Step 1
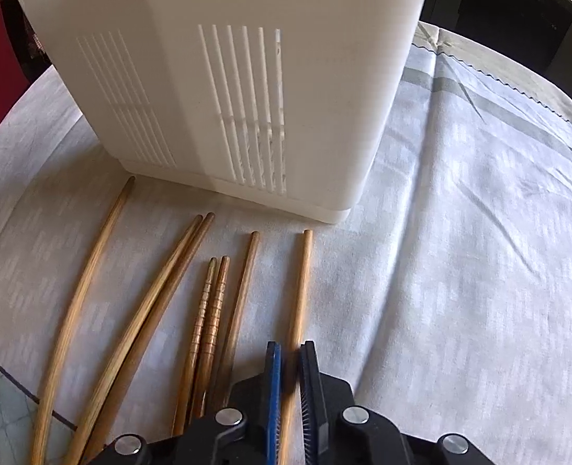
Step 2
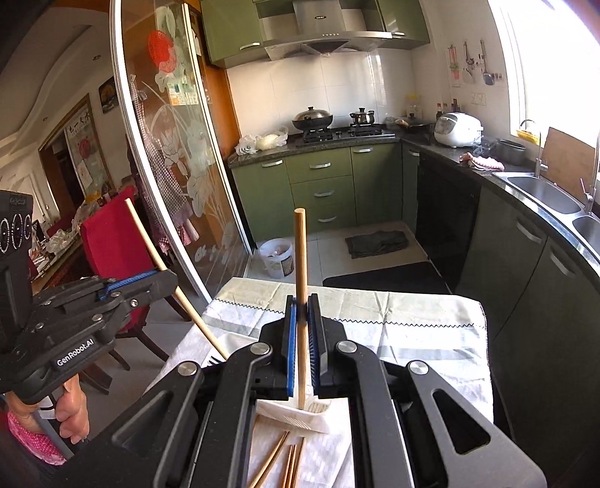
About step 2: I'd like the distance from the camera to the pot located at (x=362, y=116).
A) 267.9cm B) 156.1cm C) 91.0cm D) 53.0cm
B
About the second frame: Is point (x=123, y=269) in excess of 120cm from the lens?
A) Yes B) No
B
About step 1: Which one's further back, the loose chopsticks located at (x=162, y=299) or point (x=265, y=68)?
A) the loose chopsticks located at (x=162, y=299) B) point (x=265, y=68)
A
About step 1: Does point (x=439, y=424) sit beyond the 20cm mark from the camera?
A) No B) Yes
A
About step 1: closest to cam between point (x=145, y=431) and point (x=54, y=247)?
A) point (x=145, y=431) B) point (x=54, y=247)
A
